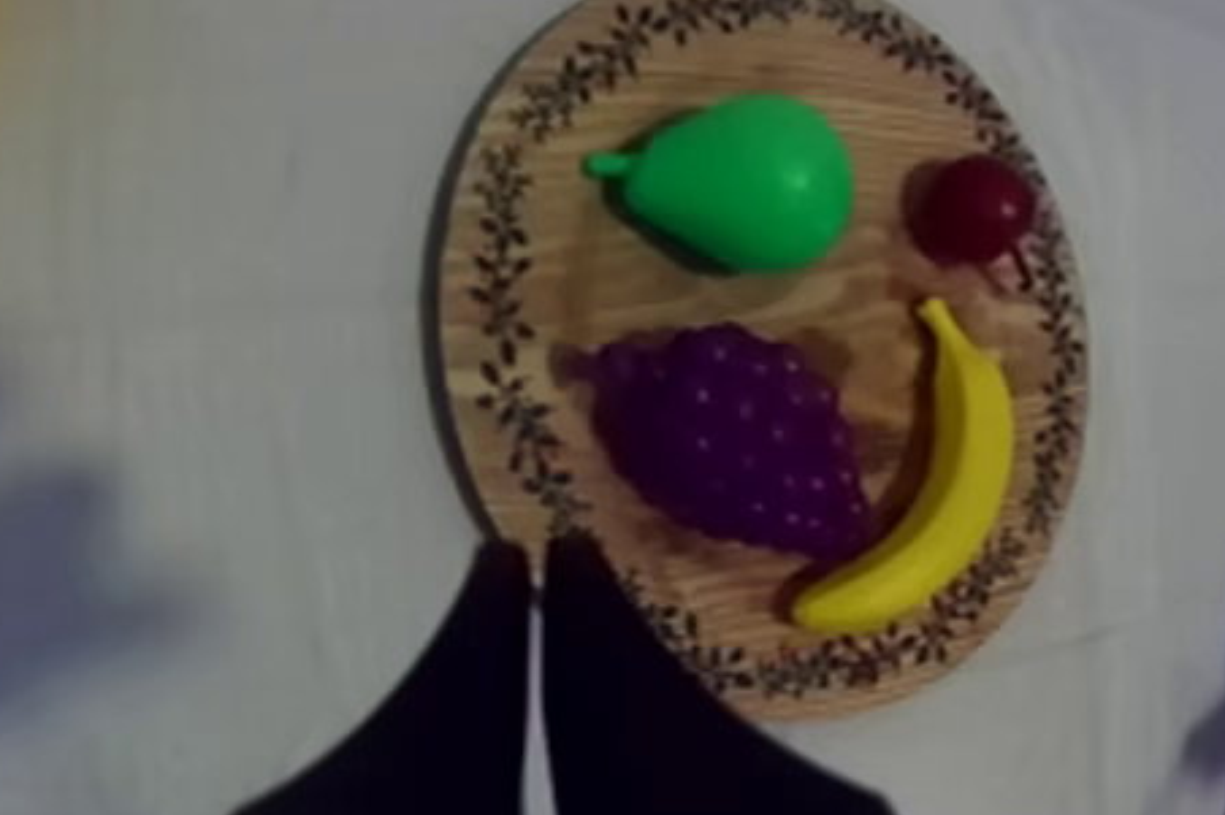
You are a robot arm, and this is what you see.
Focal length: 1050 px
Edge to edge, the pear located at (735, 182) spans 8.0 cm.
The wooden board sits 42.9 cm from the camera.
